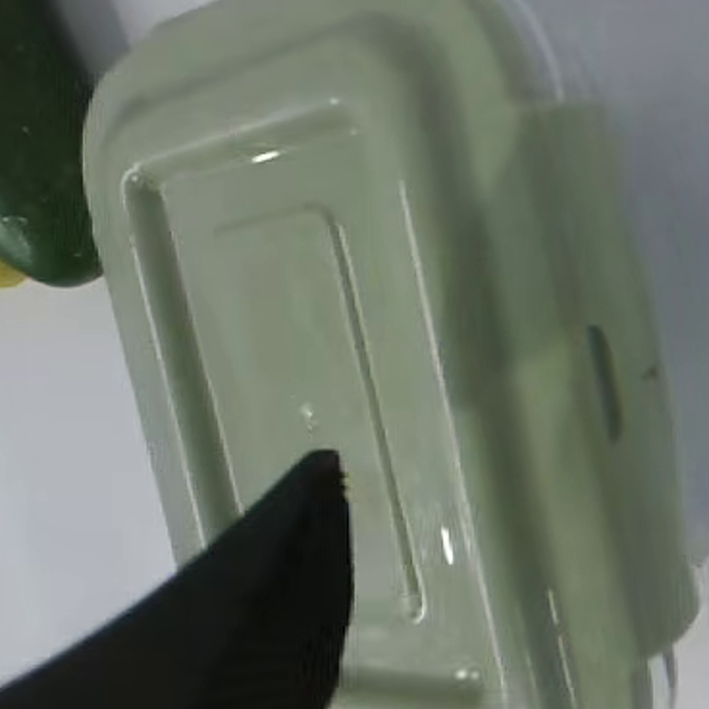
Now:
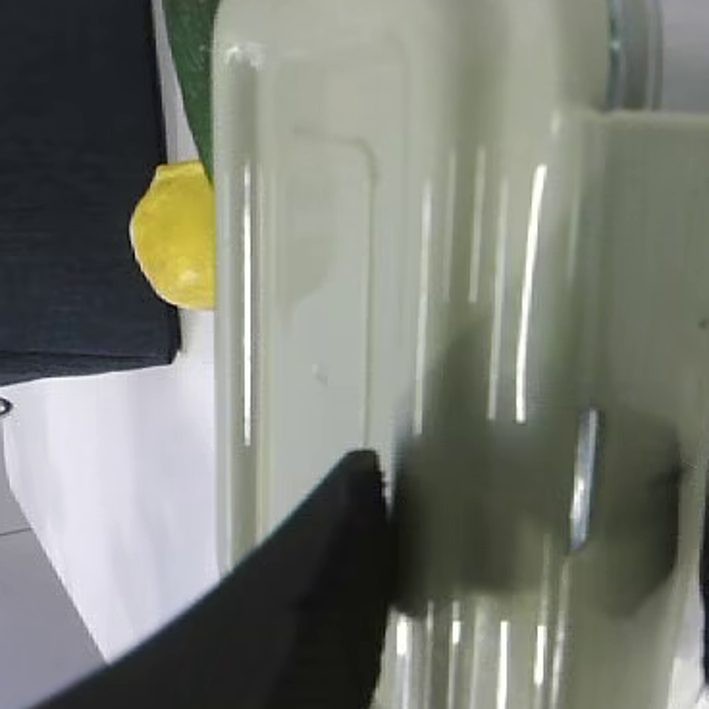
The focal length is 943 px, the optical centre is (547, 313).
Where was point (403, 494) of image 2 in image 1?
moved
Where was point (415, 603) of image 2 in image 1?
moved
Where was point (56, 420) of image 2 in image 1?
out of view
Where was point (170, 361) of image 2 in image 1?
out of view
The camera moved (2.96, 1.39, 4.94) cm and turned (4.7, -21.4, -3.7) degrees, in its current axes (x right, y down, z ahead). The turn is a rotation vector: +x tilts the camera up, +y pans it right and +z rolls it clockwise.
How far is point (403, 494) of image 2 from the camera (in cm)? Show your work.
In image 1: it moved, so can't triangulate
Depth by eye ≈ 11.2 cm
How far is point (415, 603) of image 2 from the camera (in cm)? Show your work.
In image 1: it moved, so can't triangulate
Depth by eye ≈ 11.3 cm
